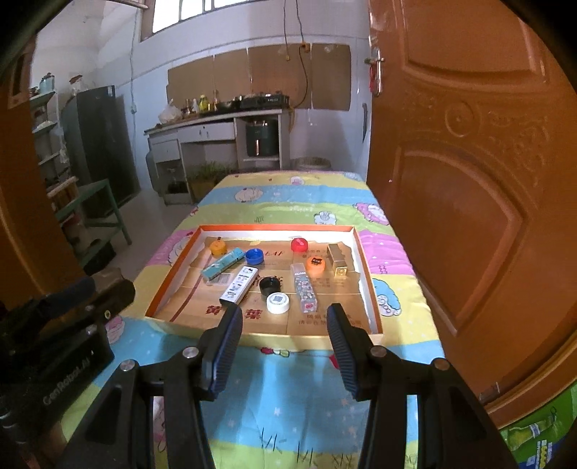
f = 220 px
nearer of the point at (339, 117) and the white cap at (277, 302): white cap at (277, 302)
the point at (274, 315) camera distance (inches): 10.8
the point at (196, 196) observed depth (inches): 70.1
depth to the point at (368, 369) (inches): 2.8
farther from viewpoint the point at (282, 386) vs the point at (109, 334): point at (109, 334)
